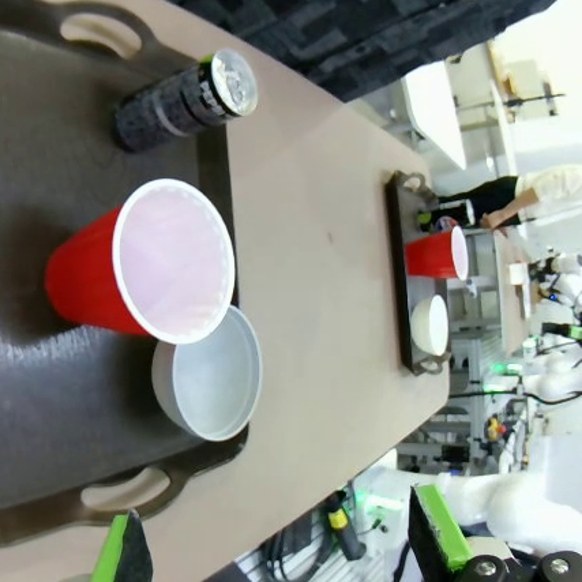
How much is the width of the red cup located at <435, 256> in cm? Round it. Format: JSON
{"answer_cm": 8}
